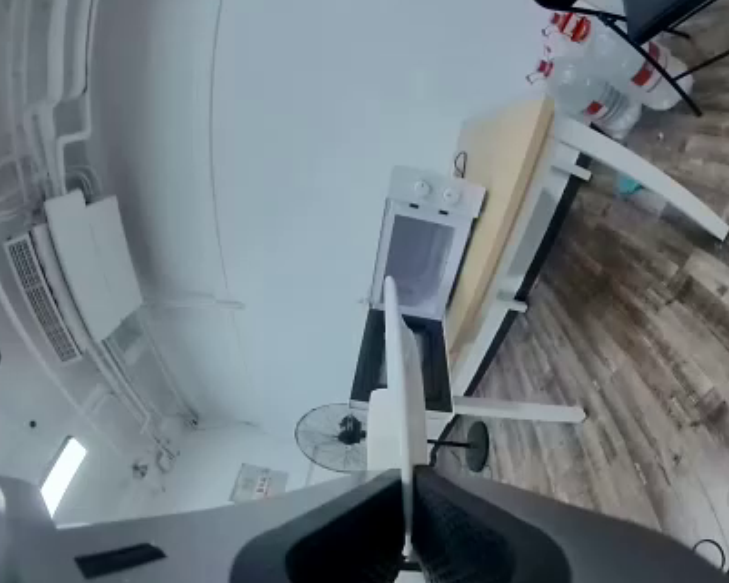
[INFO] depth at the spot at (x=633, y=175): 41.5 centimeters
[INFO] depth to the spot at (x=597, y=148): 41.9 centimeters
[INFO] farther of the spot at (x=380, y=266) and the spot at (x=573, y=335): the spot at (x=573, y=335)
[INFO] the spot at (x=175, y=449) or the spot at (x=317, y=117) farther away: the spot at (x=175, y=449)
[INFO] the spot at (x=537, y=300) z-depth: 142.5 centimeters
